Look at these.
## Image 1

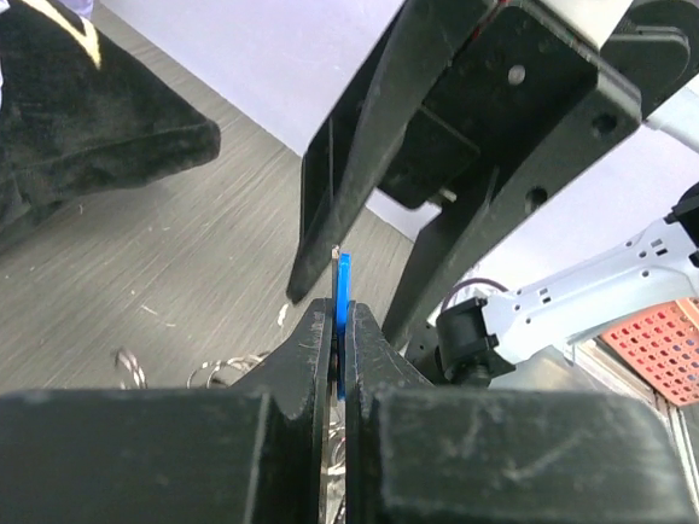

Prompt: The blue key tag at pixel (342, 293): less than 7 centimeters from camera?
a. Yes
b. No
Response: b. No

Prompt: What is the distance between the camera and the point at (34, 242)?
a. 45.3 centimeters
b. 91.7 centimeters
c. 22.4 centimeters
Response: a. 45.3 centimeters

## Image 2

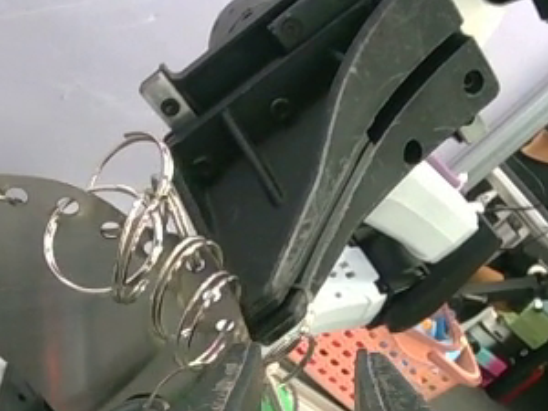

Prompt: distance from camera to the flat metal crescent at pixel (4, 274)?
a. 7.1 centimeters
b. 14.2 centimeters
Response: b. 14.2 centimeters

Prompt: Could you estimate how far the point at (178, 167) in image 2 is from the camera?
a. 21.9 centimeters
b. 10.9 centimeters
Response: a. 21.9 centimeters

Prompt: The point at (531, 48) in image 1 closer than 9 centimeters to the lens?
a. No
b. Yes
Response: a. No

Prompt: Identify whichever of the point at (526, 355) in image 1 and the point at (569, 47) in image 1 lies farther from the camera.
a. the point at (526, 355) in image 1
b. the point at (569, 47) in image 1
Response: a. the point at (526, 355) in image 1

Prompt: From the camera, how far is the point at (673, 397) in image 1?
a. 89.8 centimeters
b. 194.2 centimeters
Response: a. 89.8 centimeters

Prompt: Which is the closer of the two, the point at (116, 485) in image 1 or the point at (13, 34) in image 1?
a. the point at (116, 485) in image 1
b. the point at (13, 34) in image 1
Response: a. the point at (116, 485) in image 1

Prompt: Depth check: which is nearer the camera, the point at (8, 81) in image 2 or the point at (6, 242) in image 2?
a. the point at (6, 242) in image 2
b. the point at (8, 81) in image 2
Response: a. the point at (6, 242) in image 2

